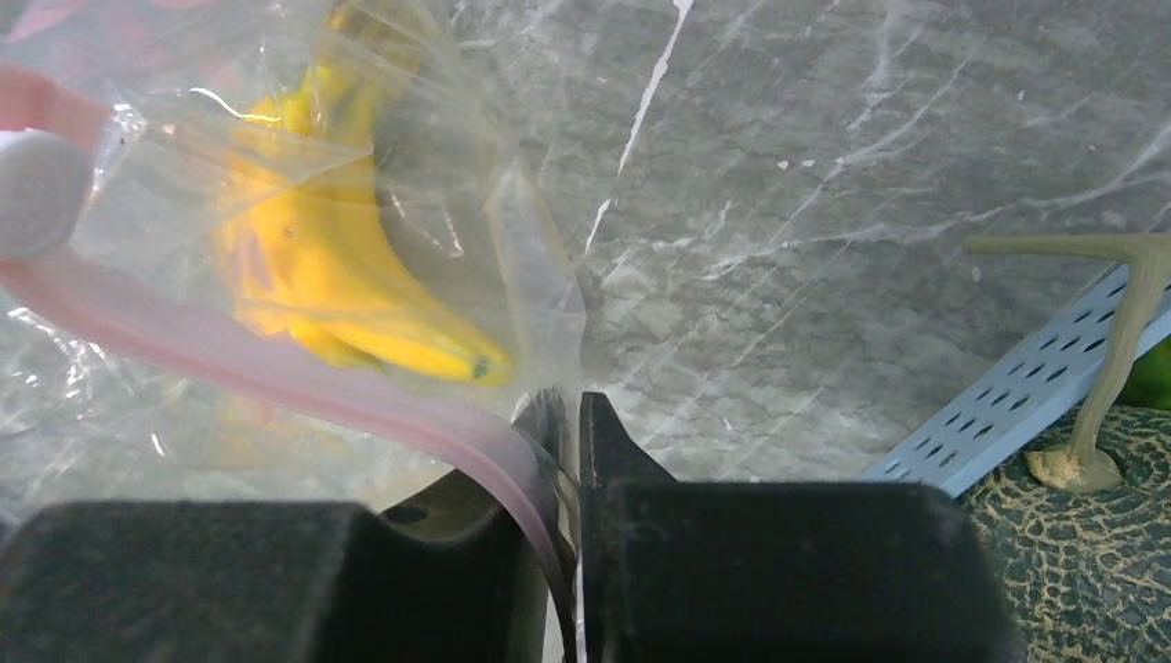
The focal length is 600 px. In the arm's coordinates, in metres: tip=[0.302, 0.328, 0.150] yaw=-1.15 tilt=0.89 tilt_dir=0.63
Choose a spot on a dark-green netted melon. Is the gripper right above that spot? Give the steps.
Dark-green netted melon: pixel (1075, 544)
Going straight down, the gripper lands at: (658, 367)
Error right in the picture ≈ 0.126 m
Error up in the picture ≈ -0.039 m
Picture right, in the arm's axes = (cos(yaw), sin(yaw)) = (cos(-1.15), sin(-1.15)) = (0.408, -0.913)
Picture up, in the arm's axes = (-sin(yaw), cos(yaw)) = (0.913, 0.408)
Move = error right * picture right + error up * picture up = 0.126 * (0.408, -0.913) + (-0.039) * (0.913, 0.408) = (0.016, -0.131) m
Target = tip + move = (0.302, 0.328) + (0.016, -0.131) = (0.318, 0.197) m
Length of the move = sqrt(0.016^2 + (-0.131)^2) = 0.132 m
Lined up (within 0.02 m)? 0.132 >= 0.02, so no
